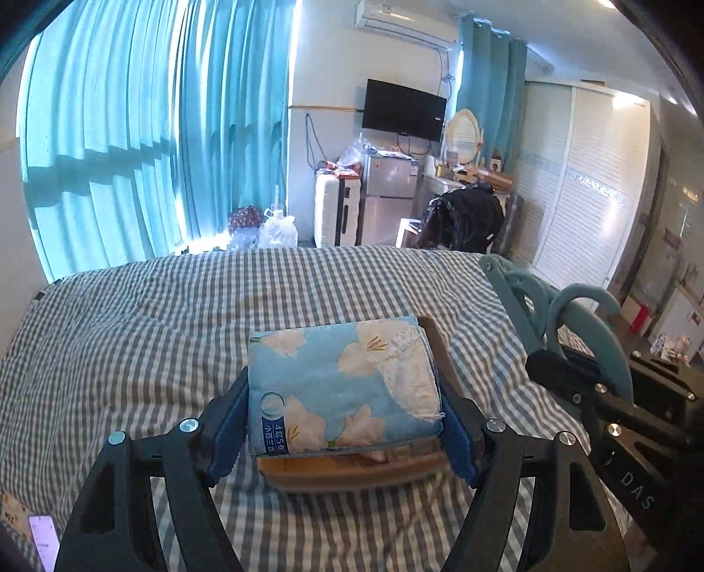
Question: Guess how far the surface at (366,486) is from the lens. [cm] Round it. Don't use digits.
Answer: twenty-five centimetres

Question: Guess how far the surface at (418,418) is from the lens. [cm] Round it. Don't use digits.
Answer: eight centimetres

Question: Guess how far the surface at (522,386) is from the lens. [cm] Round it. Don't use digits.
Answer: thirty-six centimetres

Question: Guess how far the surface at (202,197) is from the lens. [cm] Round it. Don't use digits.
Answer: one hundred ninety-six centimetres

